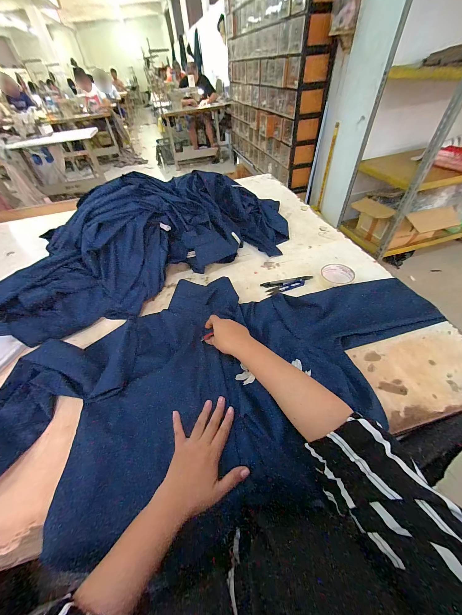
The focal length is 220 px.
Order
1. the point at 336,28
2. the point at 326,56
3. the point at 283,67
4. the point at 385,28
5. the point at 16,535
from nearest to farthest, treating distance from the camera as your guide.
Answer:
the point at 16,535 < the point at 385,28 < the point at 336,28 < the point at 326,56 < the point at 283,67

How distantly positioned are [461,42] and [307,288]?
1561 mm

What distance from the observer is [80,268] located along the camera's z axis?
1.942 feet

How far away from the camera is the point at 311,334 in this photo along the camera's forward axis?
18.13 inches

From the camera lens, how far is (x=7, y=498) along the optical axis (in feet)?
1.117

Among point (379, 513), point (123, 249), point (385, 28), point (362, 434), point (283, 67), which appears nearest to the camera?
point (379, 513)

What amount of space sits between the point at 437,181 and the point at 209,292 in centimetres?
173.5

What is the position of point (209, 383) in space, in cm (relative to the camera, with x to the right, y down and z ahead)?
(-4.1, 14.7, 42.8)

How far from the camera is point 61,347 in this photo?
0.484m

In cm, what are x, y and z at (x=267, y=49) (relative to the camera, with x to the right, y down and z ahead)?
(30.0, -213.8, 187.9)

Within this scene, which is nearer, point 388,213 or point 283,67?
point 388,213

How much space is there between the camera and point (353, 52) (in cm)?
140.4

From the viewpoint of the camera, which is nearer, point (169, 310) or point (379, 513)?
point (379, 513)

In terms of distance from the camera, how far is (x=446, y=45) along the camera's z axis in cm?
111.2

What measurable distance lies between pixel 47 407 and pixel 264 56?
2.873 meters

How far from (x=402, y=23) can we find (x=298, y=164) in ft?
3.040

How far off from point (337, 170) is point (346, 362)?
1.884 meters

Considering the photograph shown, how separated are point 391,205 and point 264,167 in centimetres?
154.1

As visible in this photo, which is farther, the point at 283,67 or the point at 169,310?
the point at 283,67

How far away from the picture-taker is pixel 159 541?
265mm

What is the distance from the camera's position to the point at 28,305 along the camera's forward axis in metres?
0.505

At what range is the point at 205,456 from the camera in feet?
1.081

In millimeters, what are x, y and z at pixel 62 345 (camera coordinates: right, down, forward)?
(-367, 84, 490)
